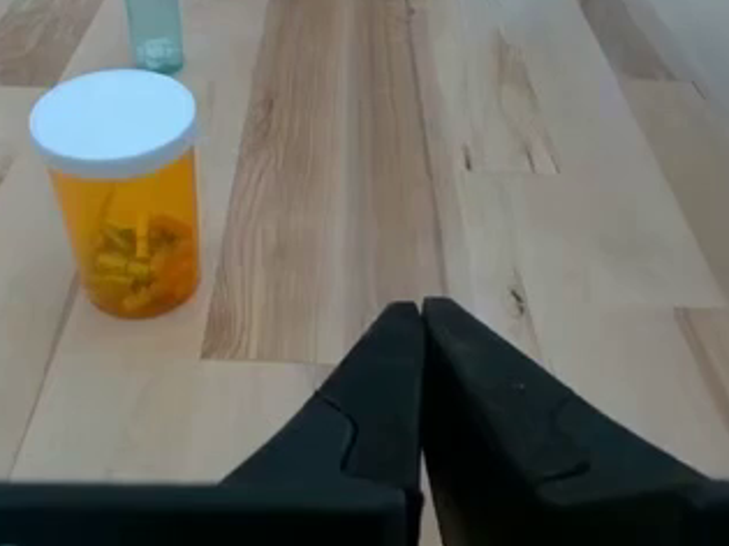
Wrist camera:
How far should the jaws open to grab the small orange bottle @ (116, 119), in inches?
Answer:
1.5 inches.
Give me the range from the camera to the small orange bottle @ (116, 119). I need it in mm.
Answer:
206 millimetres.
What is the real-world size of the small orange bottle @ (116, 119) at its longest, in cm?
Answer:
7.5 centimetres.
